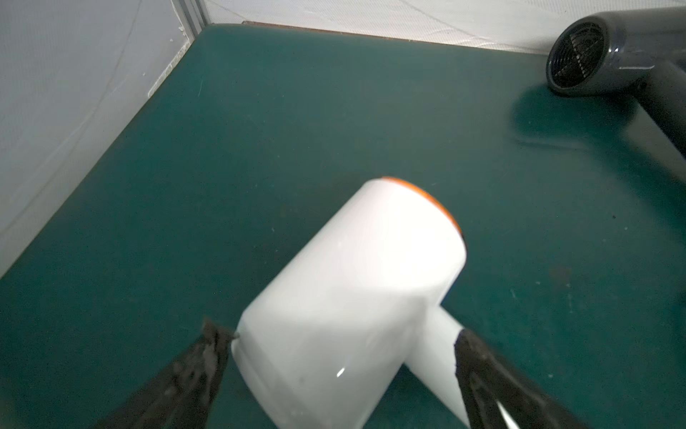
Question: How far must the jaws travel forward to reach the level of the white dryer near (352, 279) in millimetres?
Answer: 15

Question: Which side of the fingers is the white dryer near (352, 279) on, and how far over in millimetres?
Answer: right: 6

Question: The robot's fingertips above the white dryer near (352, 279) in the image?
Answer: no

